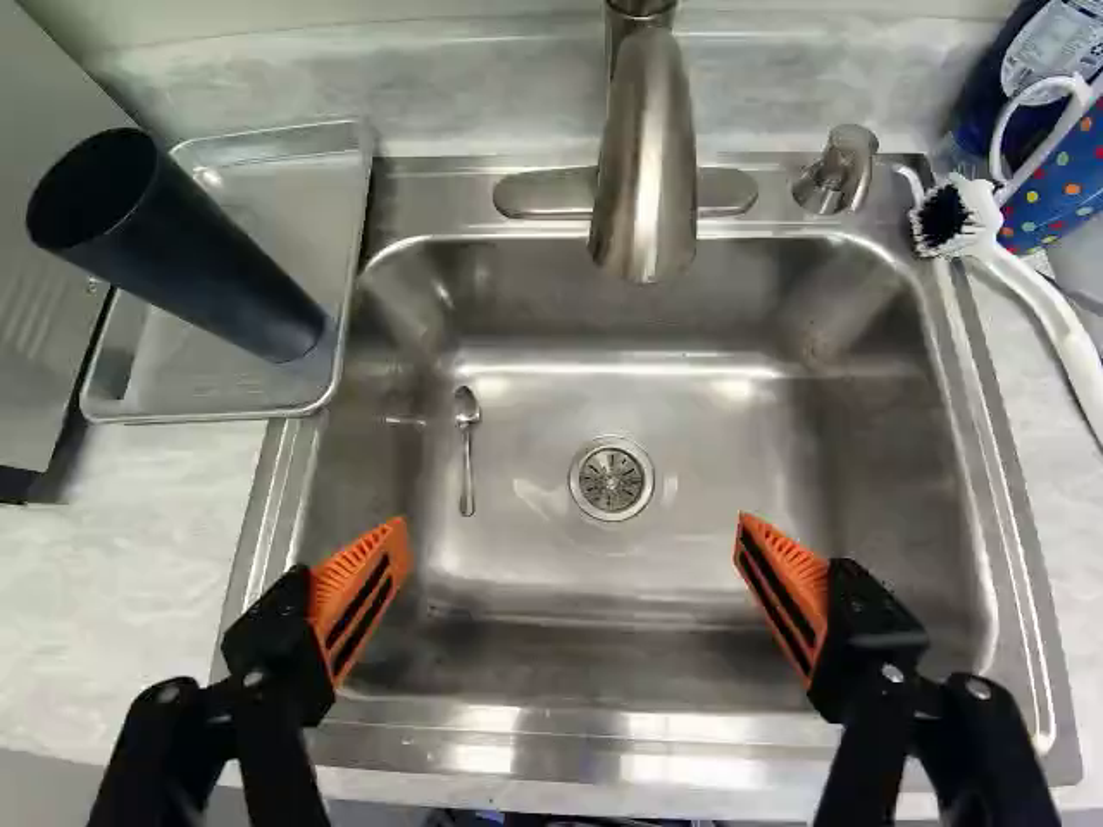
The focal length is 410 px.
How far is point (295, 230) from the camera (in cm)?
42.1
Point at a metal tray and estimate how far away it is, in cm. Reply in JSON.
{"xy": [128, 404], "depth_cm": 36.7}
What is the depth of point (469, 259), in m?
0.44
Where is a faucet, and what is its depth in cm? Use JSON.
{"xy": [648, 171], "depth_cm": 17.9}
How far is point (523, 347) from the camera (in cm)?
56.9
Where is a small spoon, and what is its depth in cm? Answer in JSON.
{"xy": [464, 450], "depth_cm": 56.2}
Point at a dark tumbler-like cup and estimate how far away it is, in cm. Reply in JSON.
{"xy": [218, 266], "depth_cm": 26.9}
